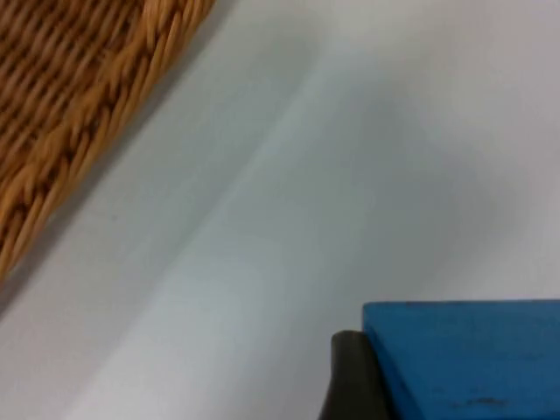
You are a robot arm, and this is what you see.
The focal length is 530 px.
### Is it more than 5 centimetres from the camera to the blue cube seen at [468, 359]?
yep

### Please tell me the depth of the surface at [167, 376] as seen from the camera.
26.1 centimetres from the camera.

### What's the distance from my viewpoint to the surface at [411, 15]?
Its depth is about 29.0 centimetres.

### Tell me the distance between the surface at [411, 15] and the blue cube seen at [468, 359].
About 24.2 centimetres apart.

